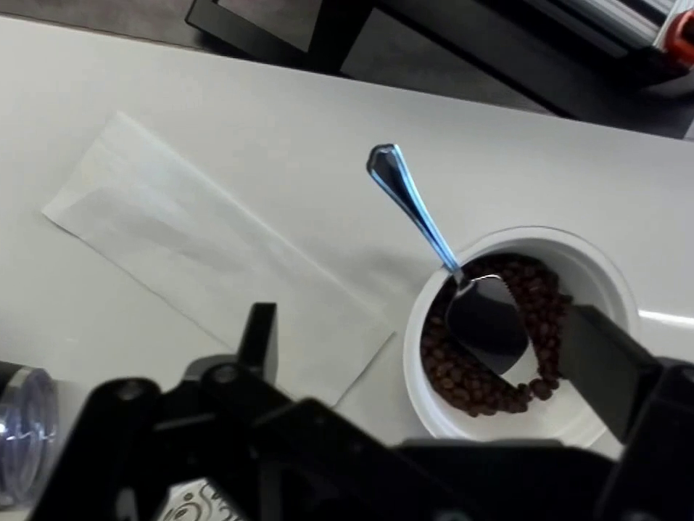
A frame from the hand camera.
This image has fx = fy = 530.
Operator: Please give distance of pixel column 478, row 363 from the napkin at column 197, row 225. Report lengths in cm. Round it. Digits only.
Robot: 22
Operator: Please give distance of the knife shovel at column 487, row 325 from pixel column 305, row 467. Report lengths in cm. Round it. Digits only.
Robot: 30
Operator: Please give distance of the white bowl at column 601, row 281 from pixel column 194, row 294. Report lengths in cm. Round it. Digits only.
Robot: 26
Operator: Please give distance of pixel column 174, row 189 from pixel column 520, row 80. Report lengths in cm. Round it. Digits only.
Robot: 28
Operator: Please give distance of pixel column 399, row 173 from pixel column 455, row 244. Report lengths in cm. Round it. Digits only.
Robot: 12
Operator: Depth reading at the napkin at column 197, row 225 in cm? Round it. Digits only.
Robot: 35
